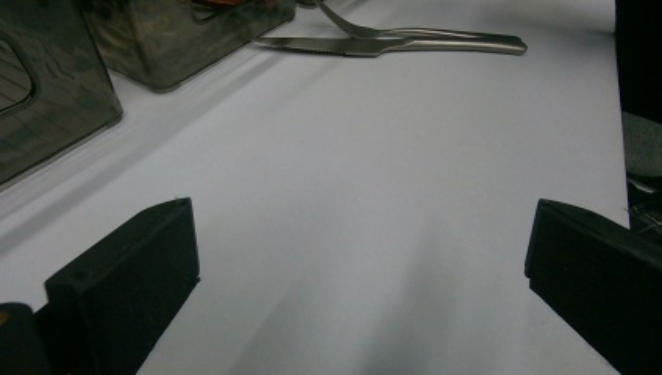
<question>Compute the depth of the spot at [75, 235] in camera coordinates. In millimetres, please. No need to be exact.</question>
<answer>142 mm</answer>
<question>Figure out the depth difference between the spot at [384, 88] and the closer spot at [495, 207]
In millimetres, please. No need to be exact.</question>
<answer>60 mm</answer>
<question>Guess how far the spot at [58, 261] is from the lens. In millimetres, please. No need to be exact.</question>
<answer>134 mm</answer>
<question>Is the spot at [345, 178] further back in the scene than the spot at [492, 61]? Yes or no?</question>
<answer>no</answer>
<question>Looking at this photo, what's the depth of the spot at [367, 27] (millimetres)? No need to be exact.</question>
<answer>296 mm</answer>
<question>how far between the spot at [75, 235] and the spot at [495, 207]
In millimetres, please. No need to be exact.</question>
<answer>198 mm</answer>
